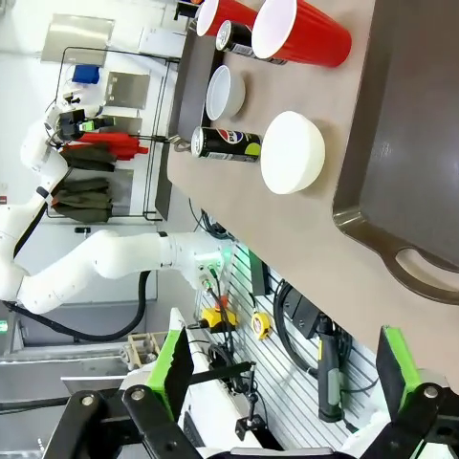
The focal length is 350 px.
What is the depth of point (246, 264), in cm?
94.2
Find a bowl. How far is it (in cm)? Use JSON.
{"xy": [292, 157], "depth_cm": 44.2}
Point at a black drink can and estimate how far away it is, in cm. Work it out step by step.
Pixel: (218, 143)
Edges: (224, 159), (227, 130)
Size in pixels = sqrt((227 - 224)**2 + (159 - 130)**2) = 29 px
Actual size ~ 4.9 cm
Distance = focal length * actual size / size in pixels = 350 * 4.9 / 29 = 59.1 cm
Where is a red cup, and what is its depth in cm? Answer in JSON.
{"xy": [292, 31], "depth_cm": 34.4}
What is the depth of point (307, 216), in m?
0.492
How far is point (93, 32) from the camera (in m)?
3.140
